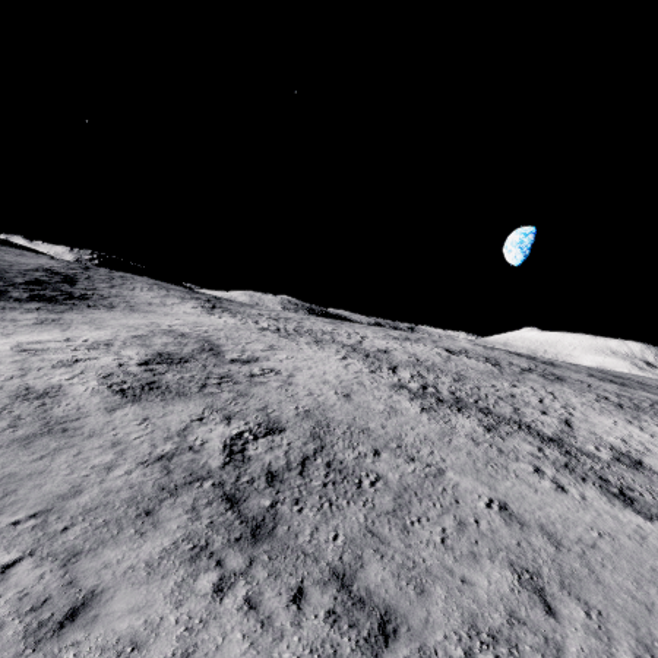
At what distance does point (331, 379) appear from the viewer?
98.6ft

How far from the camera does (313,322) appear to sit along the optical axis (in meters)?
72.3

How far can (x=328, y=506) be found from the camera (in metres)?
13.6

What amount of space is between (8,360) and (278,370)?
1374cm

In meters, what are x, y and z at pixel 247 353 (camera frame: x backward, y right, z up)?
(-35.47, -5.85, -2.00)

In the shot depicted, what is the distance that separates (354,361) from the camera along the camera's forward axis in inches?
1516

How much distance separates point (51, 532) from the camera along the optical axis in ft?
35.8

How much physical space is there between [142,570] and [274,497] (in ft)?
14.3

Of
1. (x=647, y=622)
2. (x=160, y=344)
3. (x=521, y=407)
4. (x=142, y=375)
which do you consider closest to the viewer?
(x=647, y=622)

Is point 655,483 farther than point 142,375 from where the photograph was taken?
No

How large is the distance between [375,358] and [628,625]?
32509mm

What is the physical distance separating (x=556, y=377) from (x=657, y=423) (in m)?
19.7

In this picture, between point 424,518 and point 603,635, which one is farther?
point 424,518

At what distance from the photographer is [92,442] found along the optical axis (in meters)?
15.7

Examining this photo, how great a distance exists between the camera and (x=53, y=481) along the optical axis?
42.7 feet

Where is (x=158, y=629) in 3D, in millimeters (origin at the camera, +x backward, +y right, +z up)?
(-8556, -3072, -5530)

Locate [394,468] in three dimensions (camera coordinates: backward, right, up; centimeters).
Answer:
(-1695, 247, -527)

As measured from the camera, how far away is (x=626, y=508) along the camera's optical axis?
15.9 meters

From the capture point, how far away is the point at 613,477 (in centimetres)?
1890

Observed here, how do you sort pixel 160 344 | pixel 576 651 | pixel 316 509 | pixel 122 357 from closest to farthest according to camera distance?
pixel 576 651, pixel 316 509, pixel 122 357, pixel 160 344

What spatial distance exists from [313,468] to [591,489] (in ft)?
36.5

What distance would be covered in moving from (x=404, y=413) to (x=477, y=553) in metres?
12.6

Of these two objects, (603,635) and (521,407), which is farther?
(521,407)
